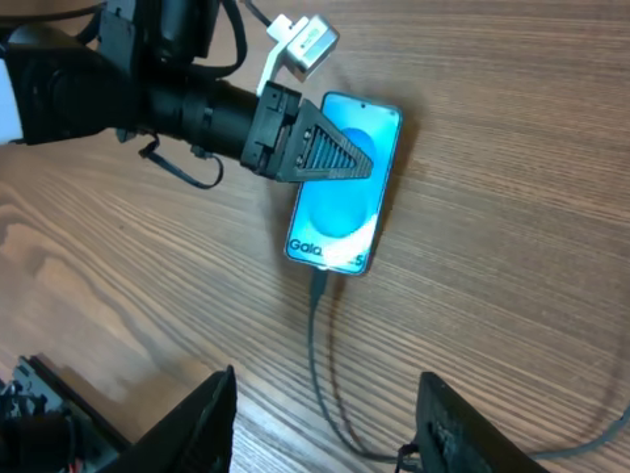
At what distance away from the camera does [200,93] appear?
0.312 meters

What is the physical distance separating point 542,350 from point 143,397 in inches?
15.28

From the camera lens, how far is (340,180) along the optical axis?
352 mm

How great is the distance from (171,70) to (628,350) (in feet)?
1.198

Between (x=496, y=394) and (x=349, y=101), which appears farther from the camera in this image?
(x=349, y=101)

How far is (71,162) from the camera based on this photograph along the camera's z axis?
61.5cm

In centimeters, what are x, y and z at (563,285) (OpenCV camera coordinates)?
(17.5, 3.5, 29.3)

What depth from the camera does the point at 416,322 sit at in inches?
13.22

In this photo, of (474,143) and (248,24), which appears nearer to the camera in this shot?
(474,143)

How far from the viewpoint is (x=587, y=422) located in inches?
10.64

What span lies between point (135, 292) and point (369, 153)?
31.8cm

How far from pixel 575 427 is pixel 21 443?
1.538ft

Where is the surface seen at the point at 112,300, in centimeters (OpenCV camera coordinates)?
(-24.1, 7.6, 51.0)

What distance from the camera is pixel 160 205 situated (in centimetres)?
50.7

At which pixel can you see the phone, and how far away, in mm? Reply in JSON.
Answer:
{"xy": [345, 220], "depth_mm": 351}

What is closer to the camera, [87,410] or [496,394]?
[496,394]

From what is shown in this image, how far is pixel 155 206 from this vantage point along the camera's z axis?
20.08 inches

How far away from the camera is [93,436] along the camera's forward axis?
1.442 ft
